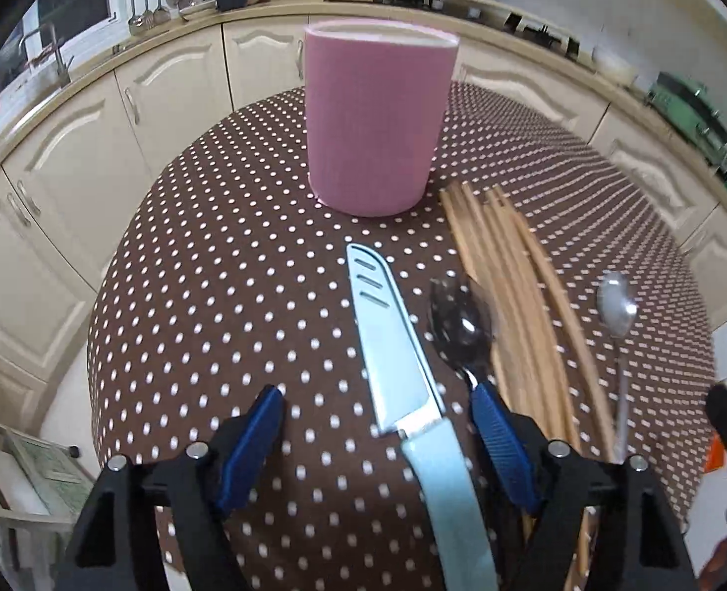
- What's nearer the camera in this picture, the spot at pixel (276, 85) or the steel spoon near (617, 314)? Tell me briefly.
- Looks like the steel spoon near (617, 314).
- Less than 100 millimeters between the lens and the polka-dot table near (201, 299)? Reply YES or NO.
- NO.
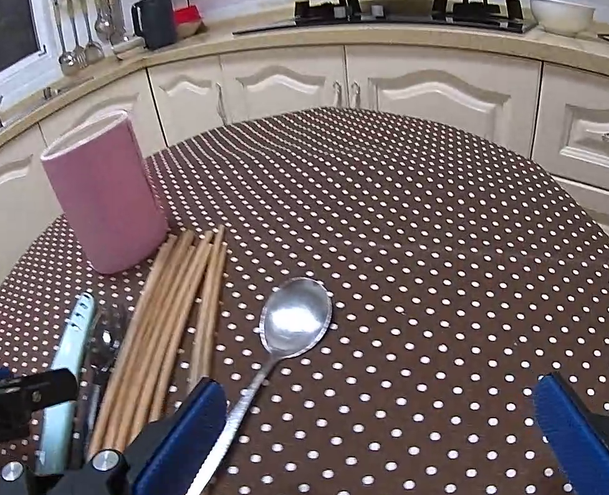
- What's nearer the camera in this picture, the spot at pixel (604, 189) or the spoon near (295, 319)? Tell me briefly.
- Looks like the spoon near (295, 319).
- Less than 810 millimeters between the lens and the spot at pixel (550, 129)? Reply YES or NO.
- YES.
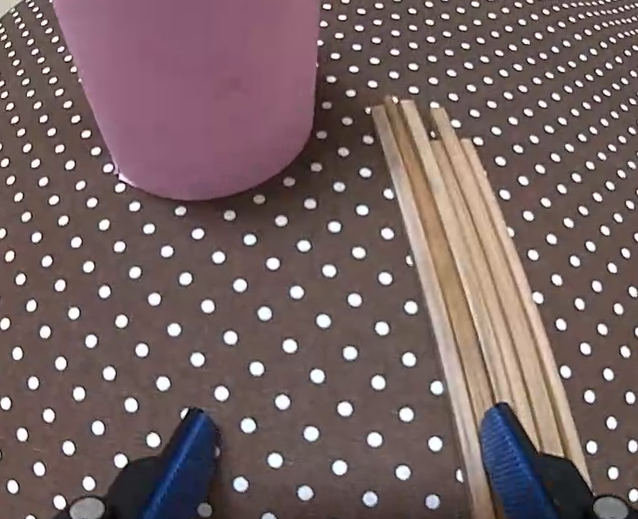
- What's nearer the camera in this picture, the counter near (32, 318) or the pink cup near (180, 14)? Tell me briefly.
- Looks like the pink cup.
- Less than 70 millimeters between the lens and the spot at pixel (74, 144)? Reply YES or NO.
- NO.
